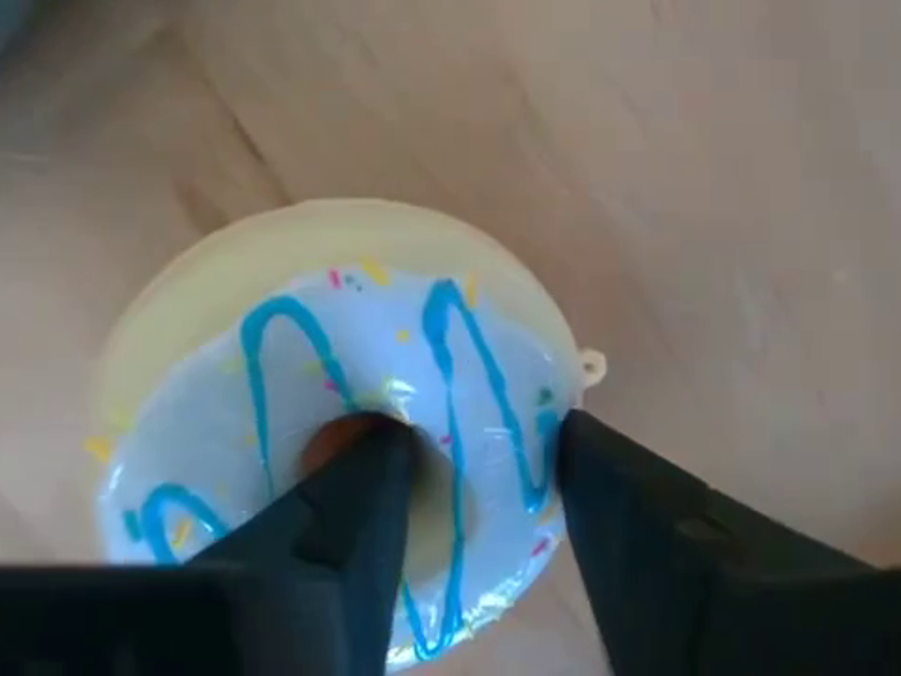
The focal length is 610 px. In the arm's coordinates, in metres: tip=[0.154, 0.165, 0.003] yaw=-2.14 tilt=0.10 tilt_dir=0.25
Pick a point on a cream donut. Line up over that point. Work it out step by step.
Cream donut: pixel (336, 402)
Where the gripper would land: (497, 443)
Offset right in the image ≈ -0.023 m
Offset up in the image ≈ 0.016 m
Image right, in the arm's axes = (cos(yaw), sin(yaw)) = (cos(-2.14), sin(-2.14)) = (-0.539, -0.842)
Image up, in the arm's axes = (-sin(yaw), cos(yaw)) = (0.842, -0.539)
Move = offset right * image right + offset up * image up = -0.023 * (-0.539, -0.842) + 0.016 * (0.842, -0.539) = (0.026, 0.011) m
New position = tip + move = (0.154, 0.165) + (0.026, 0.011) = (0.180, 0.176) m
Length of the move = sqrt(0.026^2 + 0.011^2) = 0.028 m
Lined up before the move (within 0.02 m)? 0.028 >= 0.02, so no
